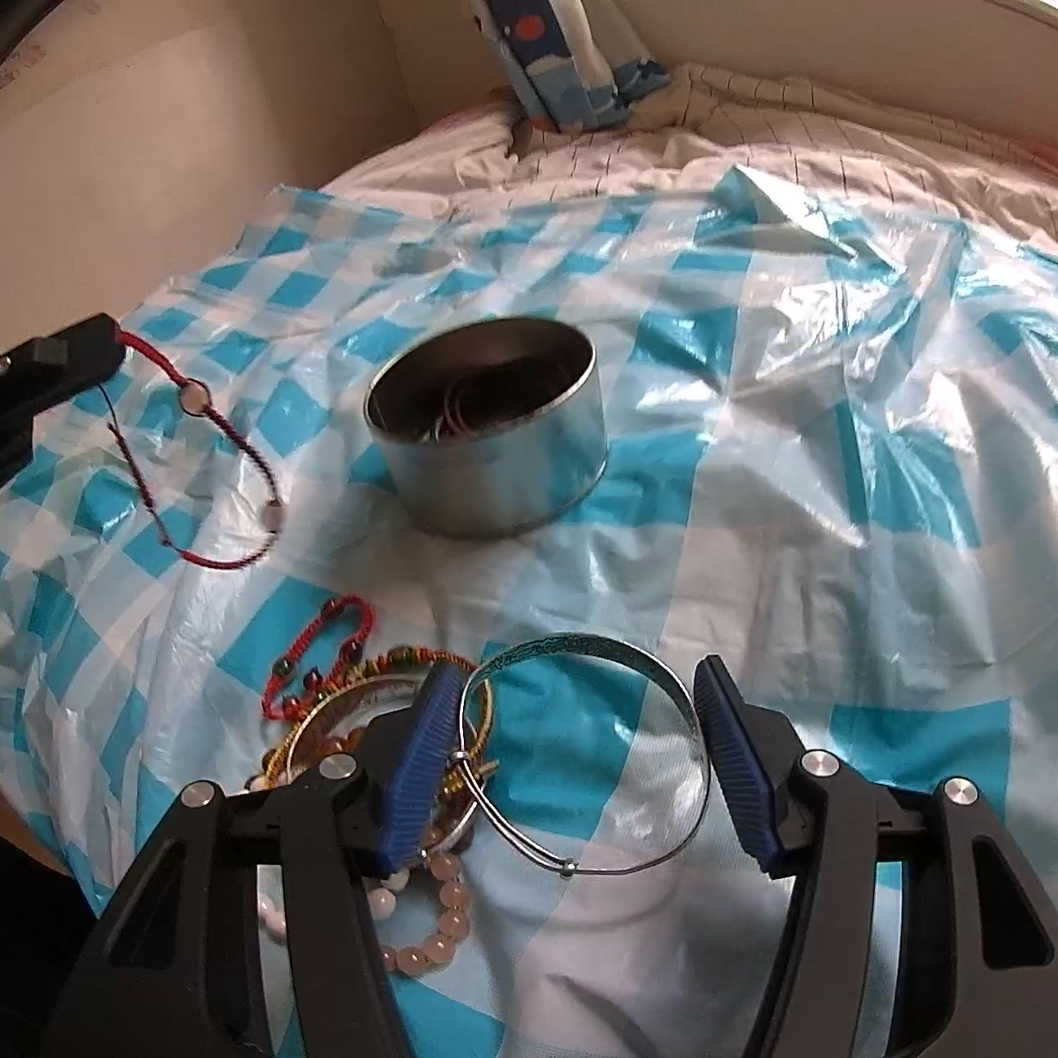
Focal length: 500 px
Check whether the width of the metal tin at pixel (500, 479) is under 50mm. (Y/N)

N.

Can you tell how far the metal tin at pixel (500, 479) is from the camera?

About 174mm.

